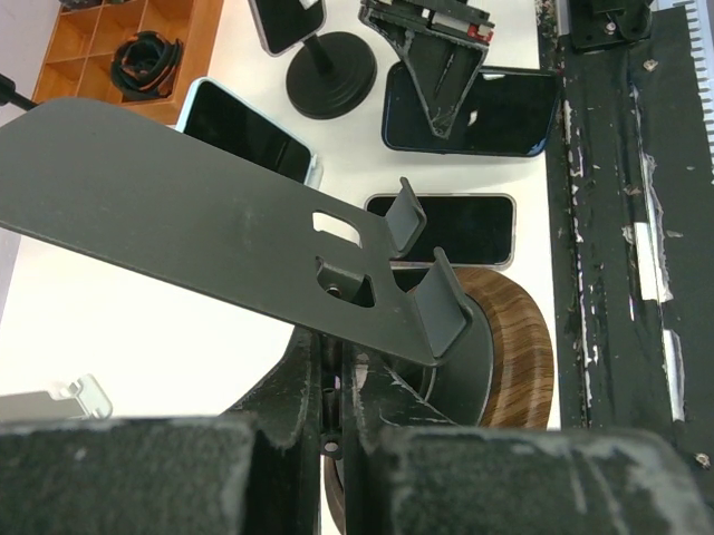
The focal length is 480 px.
From the viewpoint, point (686, 45) is farther than point (600, 512) by approximately 42.7 cm.
Looking at point (351, 263) and point (252, 362), the camera sits closer to point (351, 263).
Point (600, 512) and point (252, 362) are 50.3 cm apart.
